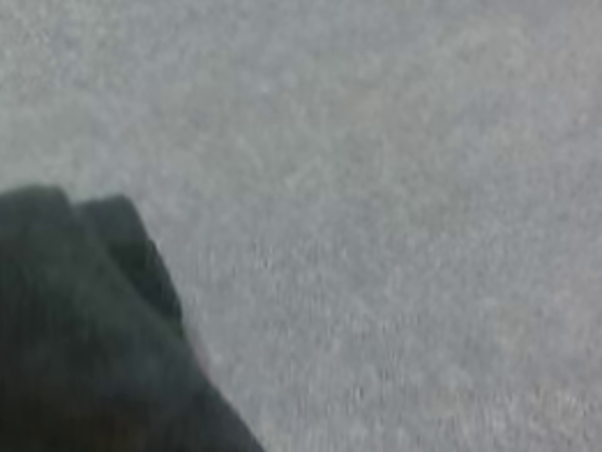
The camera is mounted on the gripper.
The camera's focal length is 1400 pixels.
How much distance separates the camera from pixel (146, 247)?
A. 987 millimetres
B. 453 millimetres
C. 95 millimetres
D. 208 millimetres
Answer: B. 453 millimetres
How long would a straight line from pixel (515, 386) to pixel (453, 162) be?
A. 23 millimetres
B. 84 millimetres
C. 44 millimetres
Answer: B. 84 millimetres
i need the depth for pixel (515, 386)
A. 762 millimetres
B. 270 millimetres
C. 453 millimetres
D. 1279 millimetres
Answer: C. 453 millimetres
Give me the range from the camera to pixel (584, 111).
A. 806 millimetres
B. 497 millimetres
C. 1308 millimetres
D. 2124 millimetres
Answer: B. 497 millimetres
I want the one farther from the camera, pixel (77, 370) or pixel (167, 116).
A. pixel (77, 370)
B. pixel (167, 116)
Answer: B. pixel (167, 116)
what depth is pixel (517, 254) at
A. 296 millimetres
B. 473 millimetres
Answer: B. 473 millimetres
how far away is pixel (453, 162) from the camera in this shot
A. 489 millimetres
B. 271 millimetres
Answer: A. 489 millimetres
